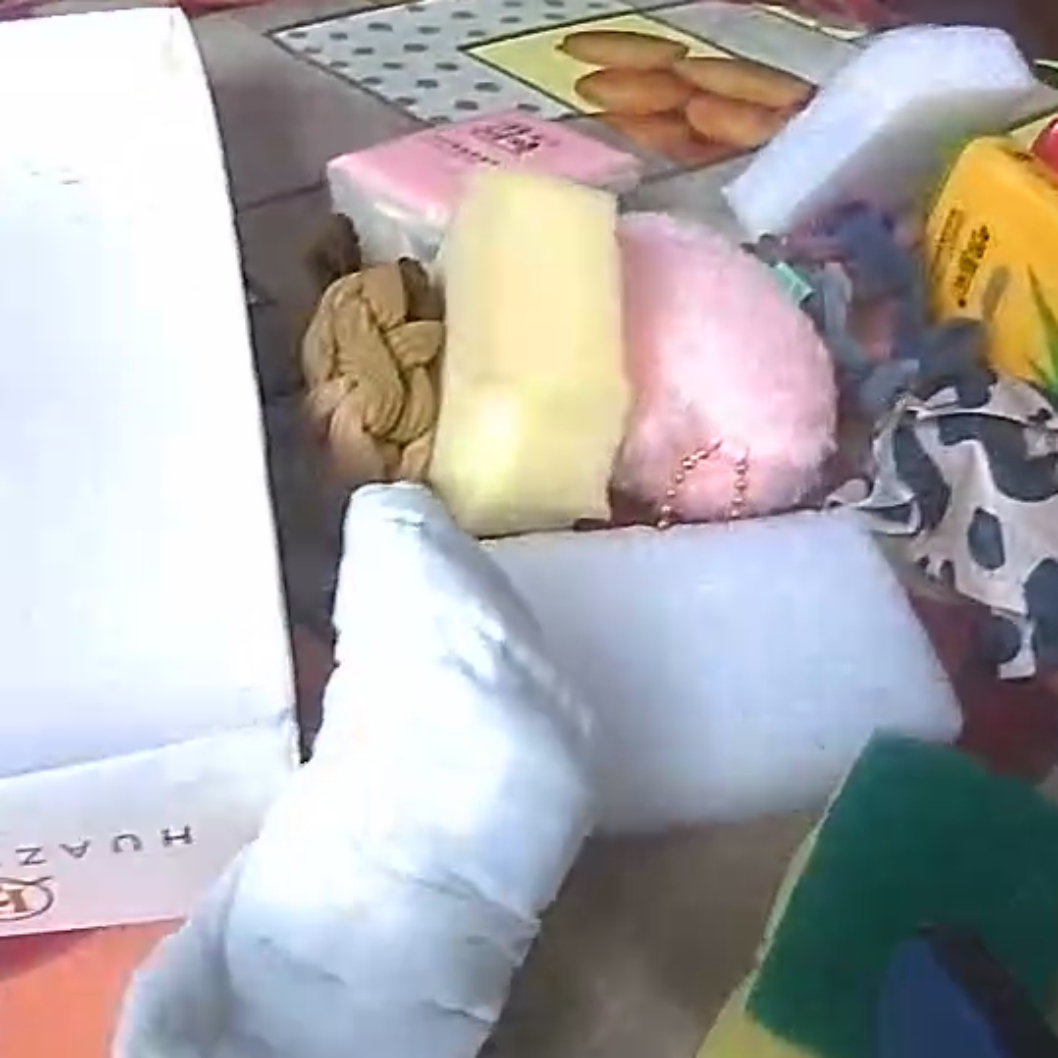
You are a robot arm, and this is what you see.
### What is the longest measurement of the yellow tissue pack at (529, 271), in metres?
Around 0.064 m, longest side.

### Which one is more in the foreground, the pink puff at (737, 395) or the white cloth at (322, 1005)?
The closer one is the white cloth.

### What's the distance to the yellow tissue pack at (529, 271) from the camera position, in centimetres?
It's 20.2 cm away.

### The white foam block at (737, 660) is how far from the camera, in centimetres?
It's 19.3 cm away.

